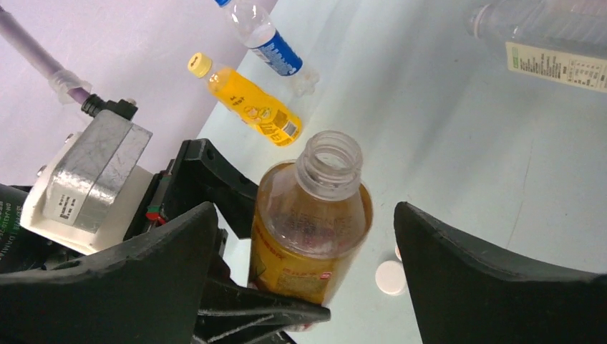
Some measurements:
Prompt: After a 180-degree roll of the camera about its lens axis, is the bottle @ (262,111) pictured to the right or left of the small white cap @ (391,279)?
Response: right

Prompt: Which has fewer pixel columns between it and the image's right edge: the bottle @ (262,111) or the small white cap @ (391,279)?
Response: the small white cap

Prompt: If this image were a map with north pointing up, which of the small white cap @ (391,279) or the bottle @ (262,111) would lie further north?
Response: the bottle

